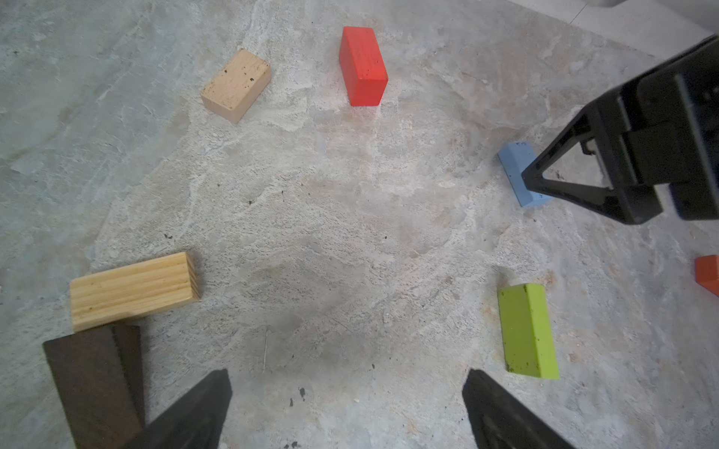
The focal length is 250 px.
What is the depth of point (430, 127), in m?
0.258
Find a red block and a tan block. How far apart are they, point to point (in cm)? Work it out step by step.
Red block: at (360, 57), depth ~ 22.6 cm
Tan block: at (233, 89), depth ~ 20.6 cm
Difference in the image plane ~ 11.2 cm
Depth difference = 22.6 - 20.6 = 2.0 cm
Straight-line distance = sqrt(difference in the image plane**2 + depth difference**2) = sqrt(11.2**2 + 2.0**2) = 11.4 cm
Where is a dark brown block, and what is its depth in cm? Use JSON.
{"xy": [93, 359], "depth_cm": 13.0}
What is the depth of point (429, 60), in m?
0.289
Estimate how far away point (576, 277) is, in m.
0.237
